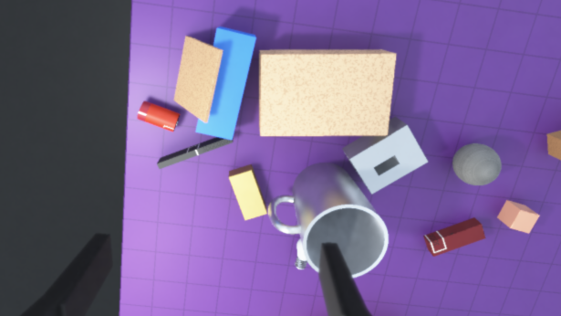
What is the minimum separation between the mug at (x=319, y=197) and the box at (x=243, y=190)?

approximately 0.021 metres

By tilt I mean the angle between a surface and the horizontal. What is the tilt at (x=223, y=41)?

approximately 0°

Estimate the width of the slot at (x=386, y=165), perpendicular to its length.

approximately 0.014 metres

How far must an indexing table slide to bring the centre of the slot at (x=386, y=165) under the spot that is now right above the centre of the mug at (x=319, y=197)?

approximately 0.092 metres

